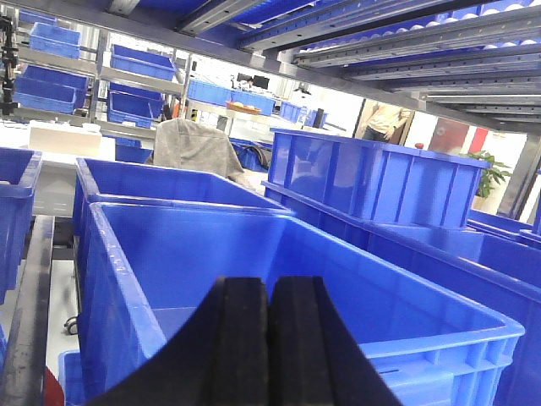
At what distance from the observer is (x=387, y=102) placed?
142.3 cm

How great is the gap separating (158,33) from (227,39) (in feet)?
0.520

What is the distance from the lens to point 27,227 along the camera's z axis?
0.626 meters

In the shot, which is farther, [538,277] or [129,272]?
[538,277]

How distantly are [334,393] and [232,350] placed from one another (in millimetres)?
22

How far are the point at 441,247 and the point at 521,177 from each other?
25.12 inches

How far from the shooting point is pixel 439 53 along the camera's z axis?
2.731 feet

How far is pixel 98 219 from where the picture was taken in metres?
0.480

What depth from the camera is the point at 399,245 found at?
2.290ft

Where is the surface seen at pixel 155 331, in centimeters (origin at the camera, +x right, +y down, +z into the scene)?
(-7.3, 10.1, 29.0)

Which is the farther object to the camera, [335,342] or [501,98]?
[501,98]

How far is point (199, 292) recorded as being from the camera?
0.661 m

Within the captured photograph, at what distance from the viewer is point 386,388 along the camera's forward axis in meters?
0.077

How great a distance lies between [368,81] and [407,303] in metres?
0.845

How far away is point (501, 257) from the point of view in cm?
86.7

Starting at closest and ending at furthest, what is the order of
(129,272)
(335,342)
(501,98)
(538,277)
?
1. (335,342)
2. (129,272)
3. (538,277)
4. (501,98)

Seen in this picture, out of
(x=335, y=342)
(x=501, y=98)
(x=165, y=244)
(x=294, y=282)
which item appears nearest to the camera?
(x=335, y=342)

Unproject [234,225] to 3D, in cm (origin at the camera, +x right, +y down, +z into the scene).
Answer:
(-4.2, 6.4, 66.2)

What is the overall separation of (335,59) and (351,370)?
94.9 centimetres

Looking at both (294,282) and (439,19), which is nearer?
(294,282)

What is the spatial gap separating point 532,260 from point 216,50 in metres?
0.791

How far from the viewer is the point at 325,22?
676 millimetres

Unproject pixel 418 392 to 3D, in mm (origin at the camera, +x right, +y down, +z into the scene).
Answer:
(106, 139, 284)
